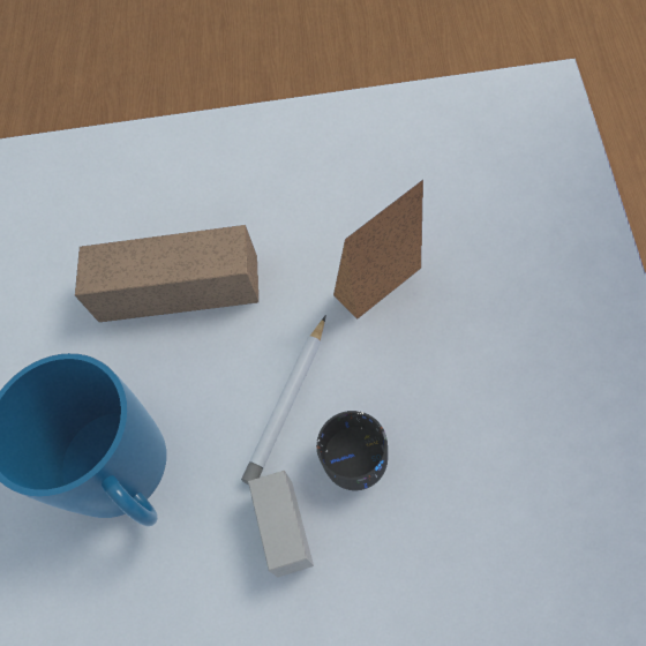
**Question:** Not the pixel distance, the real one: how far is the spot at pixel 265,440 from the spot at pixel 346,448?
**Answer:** 2.4 inches

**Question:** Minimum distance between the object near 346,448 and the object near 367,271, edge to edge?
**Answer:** 3.6 inches

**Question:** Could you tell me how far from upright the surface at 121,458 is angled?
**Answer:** 1 degree

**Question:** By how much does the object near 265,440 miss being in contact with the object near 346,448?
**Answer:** 1.4 inches

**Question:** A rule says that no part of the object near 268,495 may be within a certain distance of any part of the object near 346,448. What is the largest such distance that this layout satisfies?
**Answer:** 1.0 inches

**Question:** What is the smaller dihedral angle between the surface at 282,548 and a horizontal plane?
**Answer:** 0 degrees

